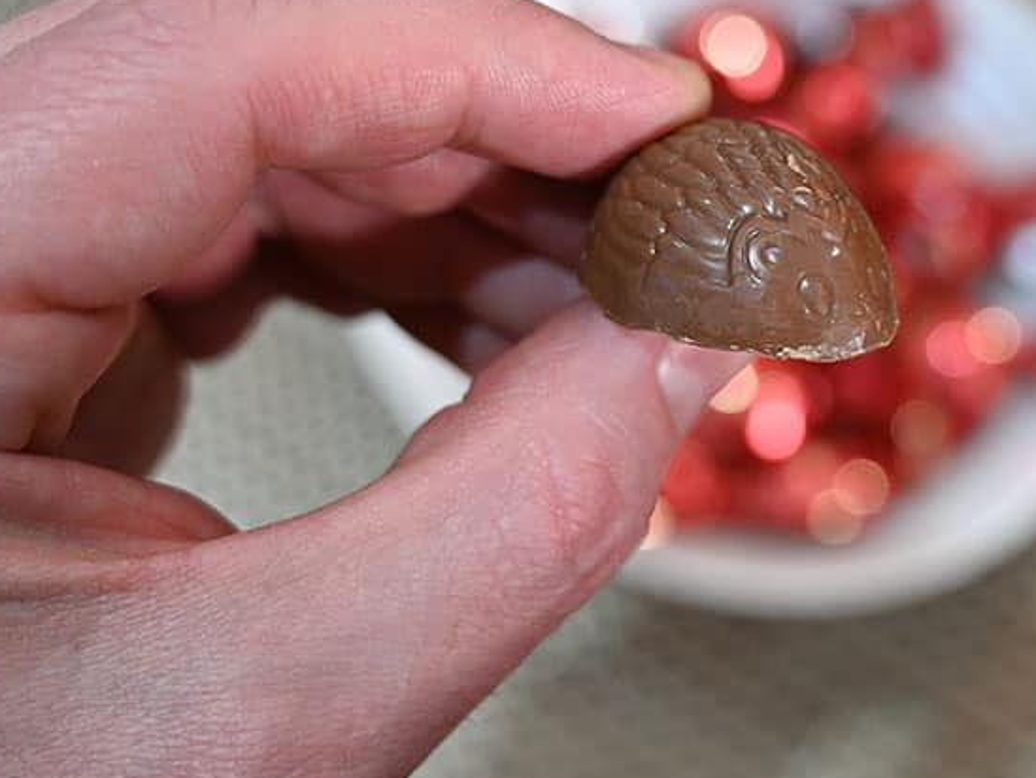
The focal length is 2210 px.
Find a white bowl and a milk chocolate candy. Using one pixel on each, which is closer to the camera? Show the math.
White bowl: at (970, 101), depth ~ 39.9 cm
Milk chocolate candy: at (740, 246), depth ~ 25.6 cm
Compare the depths: 25.6 < 39.9
Closer: milk chocolate candy
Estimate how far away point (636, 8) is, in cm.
38.9
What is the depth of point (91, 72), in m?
0.226
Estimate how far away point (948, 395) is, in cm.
37.7
